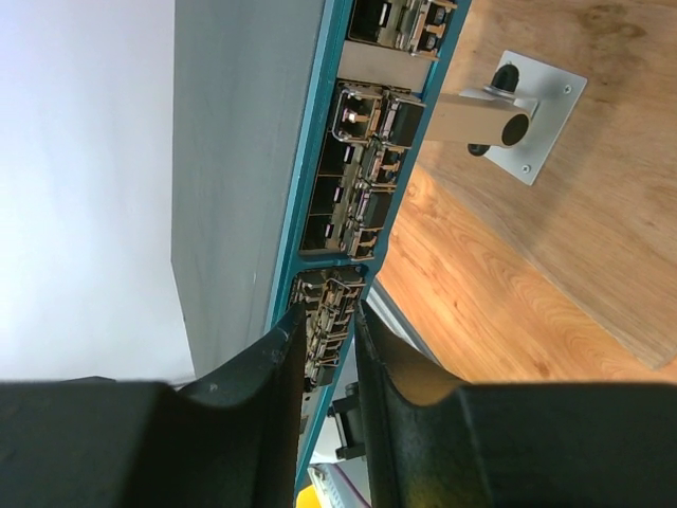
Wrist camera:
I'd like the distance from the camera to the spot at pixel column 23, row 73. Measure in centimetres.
Roughly 43.0 centimetres.
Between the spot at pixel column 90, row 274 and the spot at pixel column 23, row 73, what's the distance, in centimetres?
Roughly 27.7 centimetres.
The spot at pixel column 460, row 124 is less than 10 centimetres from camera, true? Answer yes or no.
No.
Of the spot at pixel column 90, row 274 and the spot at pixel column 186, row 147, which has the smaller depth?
The spot at pixel column 186, row 147.
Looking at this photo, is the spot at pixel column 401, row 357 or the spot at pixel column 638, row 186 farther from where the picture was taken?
The spot at pixel column 638, row 186.
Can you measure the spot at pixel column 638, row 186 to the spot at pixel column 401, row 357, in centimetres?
Roughly 31.8 centimetres.
